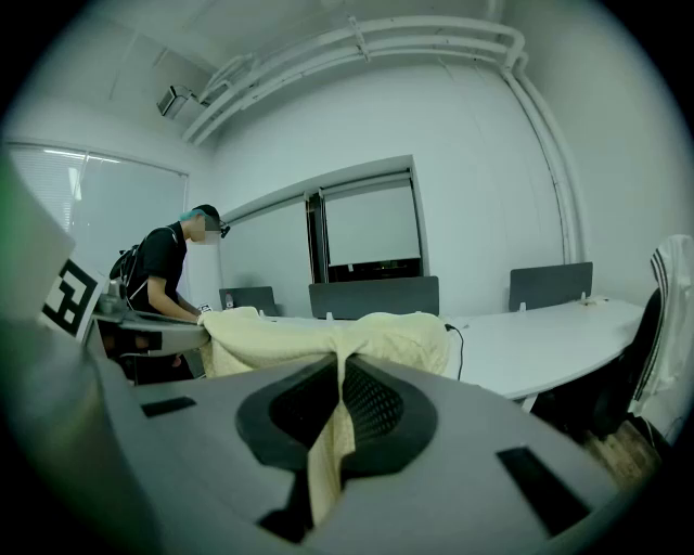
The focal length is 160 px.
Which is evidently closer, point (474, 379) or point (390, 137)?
point (474, 379)

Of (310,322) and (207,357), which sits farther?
(310,322)

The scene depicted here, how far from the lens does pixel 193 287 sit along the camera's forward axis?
1.383 meters

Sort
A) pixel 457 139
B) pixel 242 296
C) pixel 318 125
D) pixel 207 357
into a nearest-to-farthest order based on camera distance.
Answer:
pixel 207 357 < pixel 457 139 < pixel 318 125 < pixel 242 296

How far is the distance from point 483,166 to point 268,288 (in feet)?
5.578

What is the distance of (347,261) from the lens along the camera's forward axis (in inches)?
48.78

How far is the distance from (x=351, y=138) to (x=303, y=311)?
138.7cm

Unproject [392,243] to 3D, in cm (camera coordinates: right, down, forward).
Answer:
(32.4, -21.4, 112.7)

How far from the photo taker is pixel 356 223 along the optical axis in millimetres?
1192

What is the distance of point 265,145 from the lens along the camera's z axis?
3.952 ft

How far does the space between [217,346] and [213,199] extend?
6.992 feet

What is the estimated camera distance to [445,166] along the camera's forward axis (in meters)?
0.802

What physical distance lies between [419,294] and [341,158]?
3.335 feet

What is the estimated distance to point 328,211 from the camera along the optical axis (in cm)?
125.1

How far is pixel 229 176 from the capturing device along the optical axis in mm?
1377

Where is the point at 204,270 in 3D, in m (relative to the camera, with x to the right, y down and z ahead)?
(-1.592, -0.034, 1.510)

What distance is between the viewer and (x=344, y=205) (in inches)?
47.50

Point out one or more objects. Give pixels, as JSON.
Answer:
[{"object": "garment", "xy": [324, 444]}]
